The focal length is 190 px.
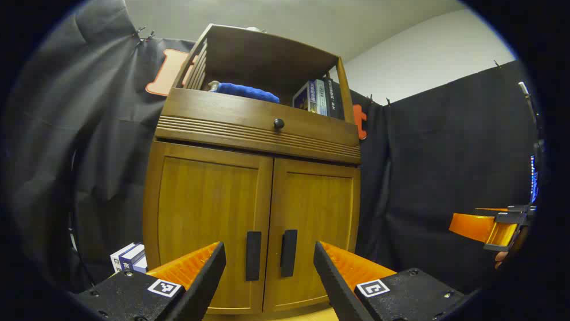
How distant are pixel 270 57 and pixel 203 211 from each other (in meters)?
0.72

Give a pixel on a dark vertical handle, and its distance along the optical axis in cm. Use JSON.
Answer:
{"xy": [252, 255], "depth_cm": 32.9}

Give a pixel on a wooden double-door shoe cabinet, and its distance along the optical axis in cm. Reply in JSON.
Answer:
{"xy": [254, 203], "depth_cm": 37.1}

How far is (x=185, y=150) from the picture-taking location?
0.33 metres

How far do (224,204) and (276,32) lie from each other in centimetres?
232.4

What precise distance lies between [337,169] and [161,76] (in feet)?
2.88

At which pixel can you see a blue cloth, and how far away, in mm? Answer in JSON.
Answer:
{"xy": [247, 92], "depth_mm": 449}

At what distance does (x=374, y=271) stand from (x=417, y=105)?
1.46m

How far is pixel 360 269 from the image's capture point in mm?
95

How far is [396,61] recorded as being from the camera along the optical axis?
1415mm

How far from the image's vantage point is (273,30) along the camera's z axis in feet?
5.50

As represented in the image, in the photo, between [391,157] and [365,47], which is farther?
[365,47]

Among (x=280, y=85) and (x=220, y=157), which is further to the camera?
(x=280, y=85)

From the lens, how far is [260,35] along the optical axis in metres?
0.56

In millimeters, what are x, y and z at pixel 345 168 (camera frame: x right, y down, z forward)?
(169, 24, 488)

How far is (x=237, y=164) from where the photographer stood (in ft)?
1.22

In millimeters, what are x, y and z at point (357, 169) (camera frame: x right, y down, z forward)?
(212, 31, 502)

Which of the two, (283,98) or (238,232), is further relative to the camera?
(283,98)

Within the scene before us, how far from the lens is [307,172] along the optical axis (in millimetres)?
439

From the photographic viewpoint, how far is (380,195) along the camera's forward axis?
110.7 cm

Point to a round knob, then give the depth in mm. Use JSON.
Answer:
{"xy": [278, 123], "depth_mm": 417}
